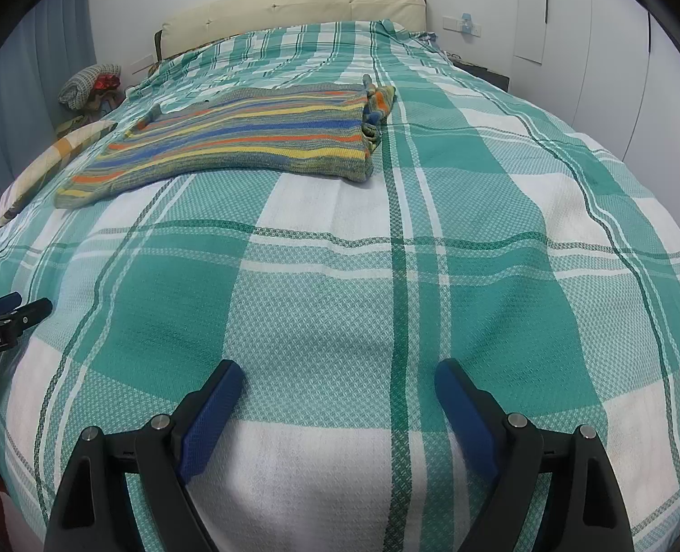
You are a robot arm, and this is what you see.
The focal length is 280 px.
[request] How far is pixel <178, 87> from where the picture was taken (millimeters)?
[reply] 837mm.
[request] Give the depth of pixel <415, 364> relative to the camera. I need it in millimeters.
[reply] 87mm.
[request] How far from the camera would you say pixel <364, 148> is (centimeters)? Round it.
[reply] 19cm.
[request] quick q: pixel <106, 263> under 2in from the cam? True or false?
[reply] False.
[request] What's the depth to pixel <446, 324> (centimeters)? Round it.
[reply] 10cm.
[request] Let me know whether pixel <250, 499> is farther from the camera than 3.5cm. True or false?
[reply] True.
